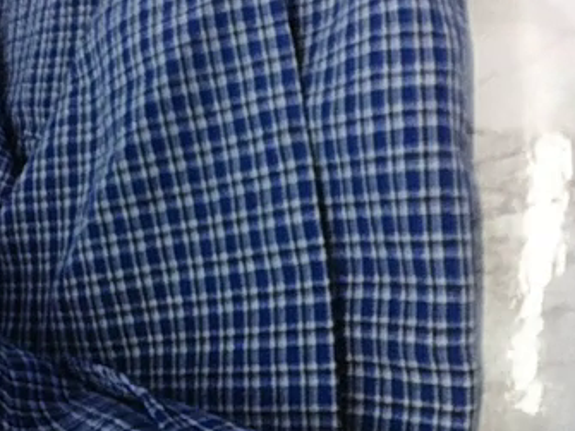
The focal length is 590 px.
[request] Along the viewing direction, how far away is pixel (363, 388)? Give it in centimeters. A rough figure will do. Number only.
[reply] 13
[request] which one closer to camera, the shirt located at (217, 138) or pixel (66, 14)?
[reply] shirt located at (217, 138)
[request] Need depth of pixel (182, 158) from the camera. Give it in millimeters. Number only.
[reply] 145
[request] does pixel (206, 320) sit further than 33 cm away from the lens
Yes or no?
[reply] No.
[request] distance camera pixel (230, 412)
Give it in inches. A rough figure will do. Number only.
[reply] 5
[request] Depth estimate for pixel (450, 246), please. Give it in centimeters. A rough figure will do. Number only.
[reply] 12
